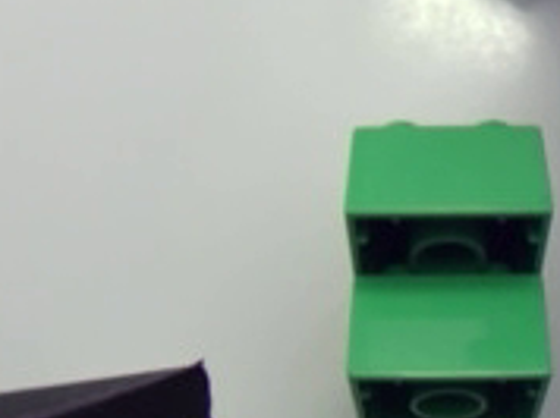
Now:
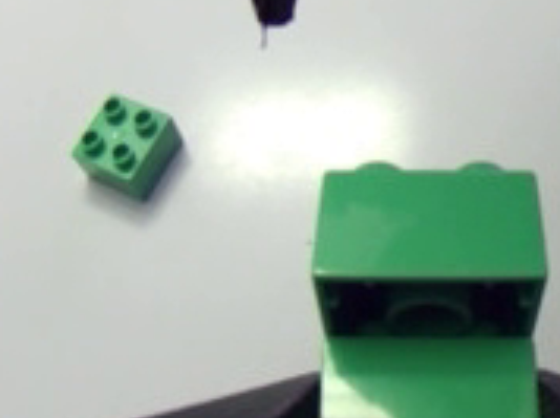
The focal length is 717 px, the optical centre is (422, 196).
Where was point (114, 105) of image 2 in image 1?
out of view
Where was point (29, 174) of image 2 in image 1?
out of view
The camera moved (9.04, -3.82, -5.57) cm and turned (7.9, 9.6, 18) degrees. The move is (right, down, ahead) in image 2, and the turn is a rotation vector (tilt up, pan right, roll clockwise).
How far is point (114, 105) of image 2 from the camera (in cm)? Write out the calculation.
Same point in image 1: out of view, so can't triangulate
Estimated depth: about 26.4 cm
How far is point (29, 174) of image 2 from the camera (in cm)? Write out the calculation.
Same point in image 1: out of view, so can't triangulate
Estimated depth: about 27.2 cm
